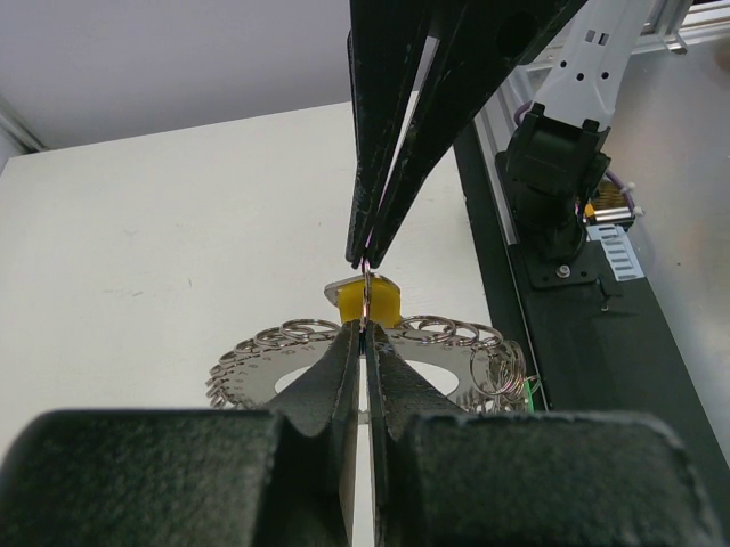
the spot at (658, 127) distance to camera	22 inches
Euclidean distance the spot at (483, 266) to the spot at (208, 145)	17 inches
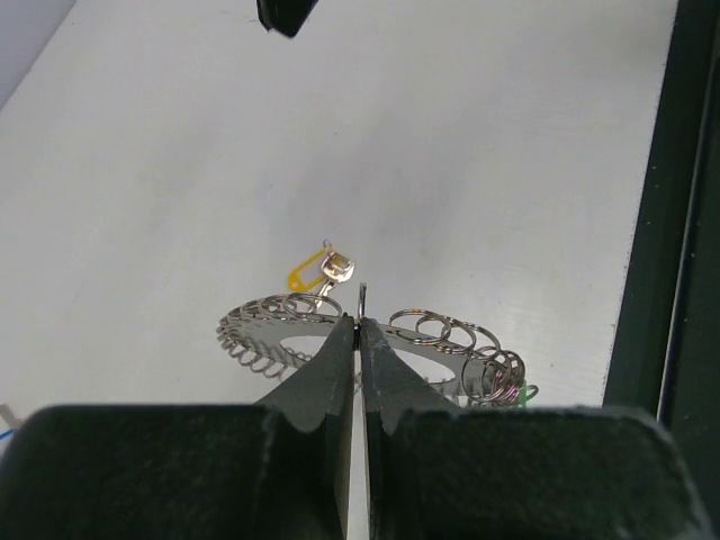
the spot at (180, 95) distance to camera	19 inches
Euclidean distance the spot at (52, 340) to the spot at (370, 149)	13 inches
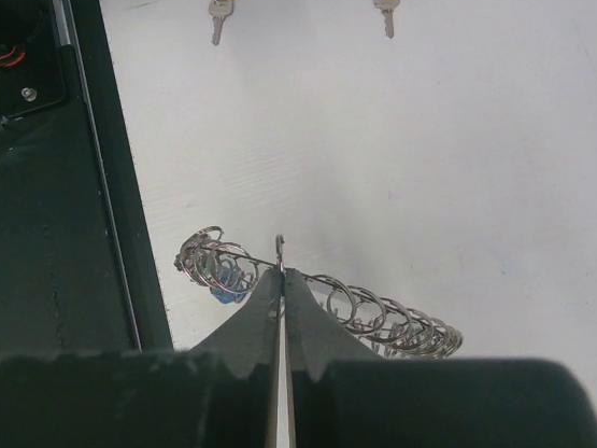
the spot at (283, 242) distance to camera	15 inches
Euclidean distance the spot at (10, 289) to the spot at (502, 101)	20 inches
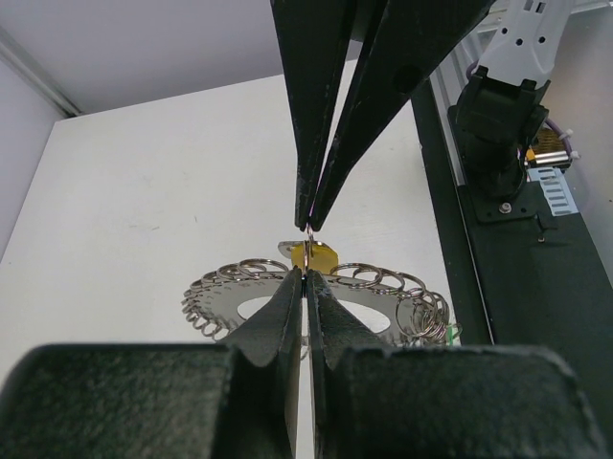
the spot at (148, 156) distance to camera	26 inches
Euclidean distance the spot at (379, 184) to the spot at (582, 376)	13 inches
